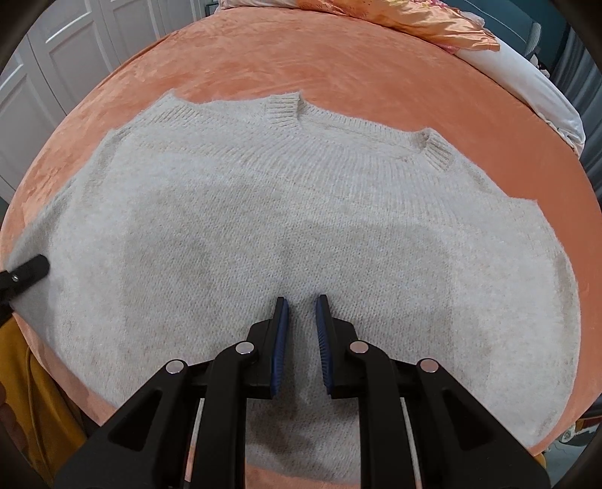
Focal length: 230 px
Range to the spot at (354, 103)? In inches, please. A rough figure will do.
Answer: 8 in
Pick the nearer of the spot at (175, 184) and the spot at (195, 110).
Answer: the spot at (175, 184)
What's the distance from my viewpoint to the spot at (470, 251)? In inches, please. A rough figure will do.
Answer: 5 in
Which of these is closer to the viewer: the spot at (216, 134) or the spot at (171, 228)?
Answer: the spot at (171, 228)
